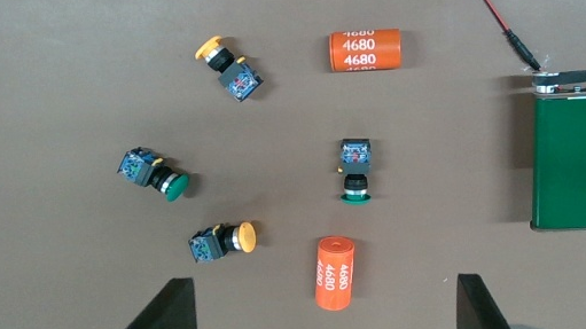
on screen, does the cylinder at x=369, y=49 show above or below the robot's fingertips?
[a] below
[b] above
b
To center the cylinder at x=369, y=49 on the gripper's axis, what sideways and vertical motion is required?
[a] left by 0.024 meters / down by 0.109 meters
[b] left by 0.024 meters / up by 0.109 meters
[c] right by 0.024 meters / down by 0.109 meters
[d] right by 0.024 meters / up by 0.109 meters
d
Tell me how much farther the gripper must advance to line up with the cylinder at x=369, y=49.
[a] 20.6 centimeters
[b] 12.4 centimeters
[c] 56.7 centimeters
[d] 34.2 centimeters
d
